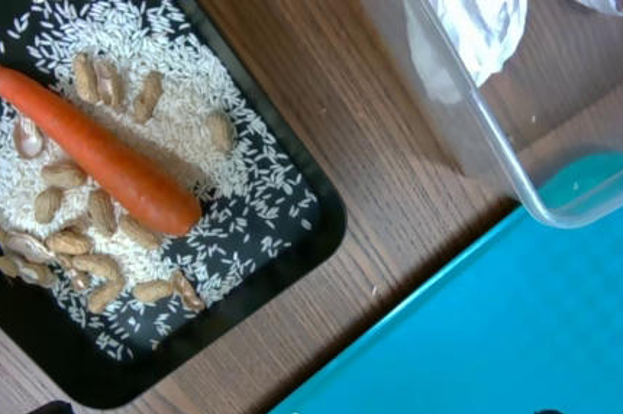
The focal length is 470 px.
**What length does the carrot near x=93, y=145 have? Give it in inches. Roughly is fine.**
5 in

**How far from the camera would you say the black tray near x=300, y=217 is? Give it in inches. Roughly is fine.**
11 in

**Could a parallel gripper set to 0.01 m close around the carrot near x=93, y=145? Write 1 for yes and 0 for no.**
0

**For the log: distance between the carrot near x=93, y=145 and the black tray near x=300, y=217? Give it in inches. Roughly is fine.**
5 in

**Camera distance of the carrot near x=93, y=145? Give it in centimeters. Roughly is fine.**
24 cm

